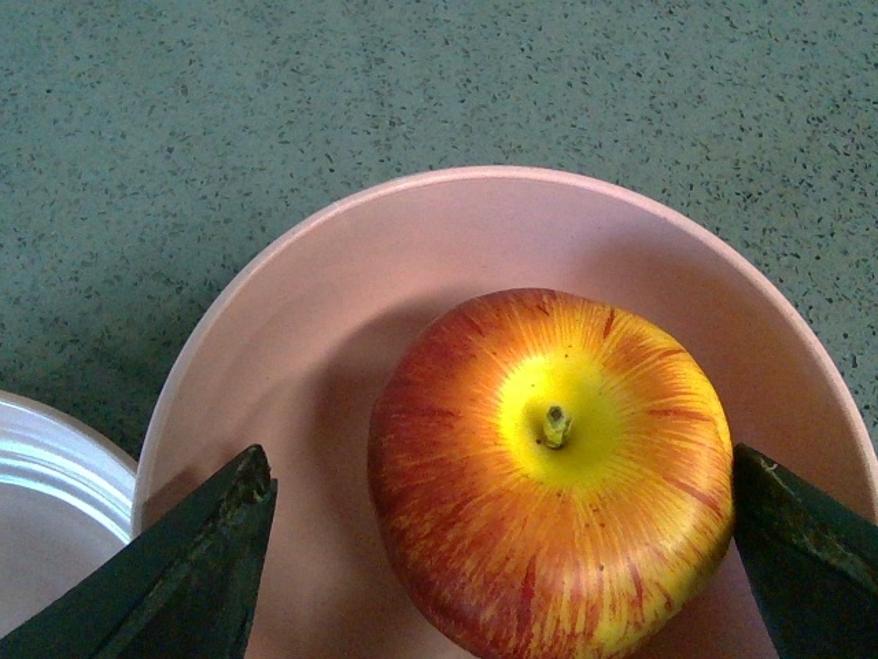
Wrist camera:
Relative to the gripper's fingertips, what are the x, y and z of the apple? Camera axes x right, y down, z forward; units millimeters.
(10, -4, -9)
